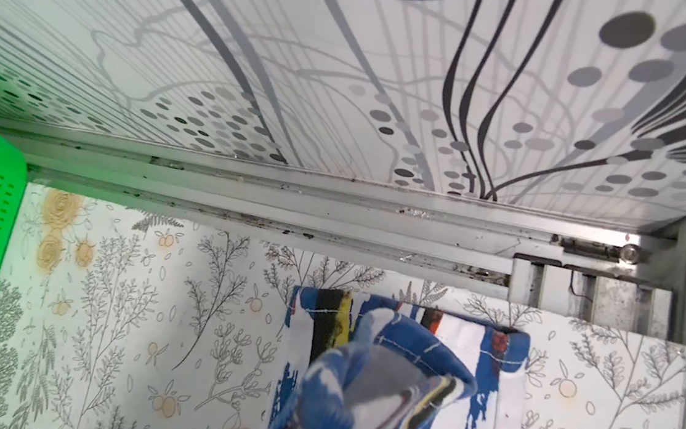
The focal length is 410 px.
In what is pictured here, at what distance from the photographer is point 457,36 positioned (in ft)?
0.526

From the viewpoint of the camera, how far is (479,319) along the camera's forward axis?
0.259 meters

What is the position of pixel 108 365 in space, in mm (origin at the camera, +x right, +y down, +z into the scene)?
(-185, 110, 316)

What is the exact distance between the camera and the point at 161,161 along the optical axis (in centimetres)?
41.6

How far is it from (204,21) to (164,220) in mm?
183

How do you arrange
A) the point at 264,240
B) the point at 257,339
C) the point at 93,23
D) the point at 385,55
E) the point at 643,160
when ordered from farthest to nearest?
1. the point at 264,240
2. the point at 257,339
3. the point at 93,23
4. the point at 643,160
5. the point at 385,55

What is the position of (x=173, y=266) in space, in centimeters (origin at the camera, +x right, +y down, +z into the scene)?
(-13.5, 3.8, 32.3)

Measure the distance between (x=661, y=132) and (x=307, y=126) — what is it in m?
0.192

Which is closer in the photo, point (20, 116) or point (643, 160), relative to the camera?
point (643, 160)

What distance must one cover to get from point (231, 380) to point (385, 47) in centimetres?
22.9

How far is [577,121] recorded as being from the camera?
192 mm

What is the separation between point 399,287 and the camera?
276 mm

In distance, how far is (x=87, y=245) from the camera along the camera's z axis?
0.349m

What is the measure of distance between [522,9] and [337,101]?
0.115m

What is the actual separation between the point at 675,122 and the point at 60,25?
32.1 cm

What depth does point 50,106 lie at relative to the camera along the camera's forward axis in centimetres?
40.6

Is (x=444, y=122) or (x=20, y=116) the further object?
(x=20, y=116)

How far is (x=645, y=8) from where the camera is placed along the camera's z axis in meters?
0.127

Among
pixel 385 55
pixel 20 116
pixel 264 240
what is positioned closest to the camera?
pixel 385 55

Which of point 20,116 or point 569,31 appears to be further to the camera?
point 20,116

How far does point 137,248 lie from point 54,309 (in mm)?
90

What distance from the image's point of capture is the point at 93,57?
27.4 centimetres

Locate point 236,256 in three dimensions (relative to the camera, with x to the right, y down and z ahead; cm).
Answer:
(-8.2, 3.0, 31.2)
